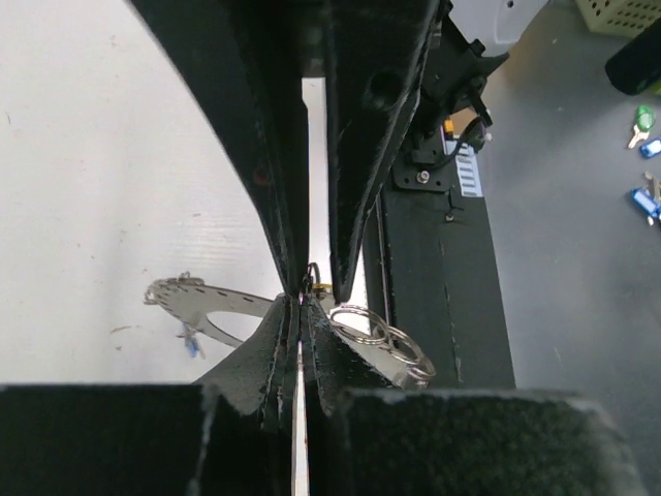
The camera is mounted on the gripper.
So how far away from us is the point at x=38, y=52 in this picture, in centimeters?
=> 44 cm
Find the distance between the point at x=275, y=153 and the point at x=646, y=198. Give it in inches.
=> 26 in
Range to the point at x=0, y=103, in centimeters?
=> 41 cm
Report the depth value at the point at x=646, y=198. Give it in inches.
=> 24 in
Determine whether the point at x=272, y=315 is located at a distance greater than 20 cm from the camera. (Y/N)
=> N
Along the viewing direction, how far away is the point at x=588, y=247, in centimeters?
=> 57 cm
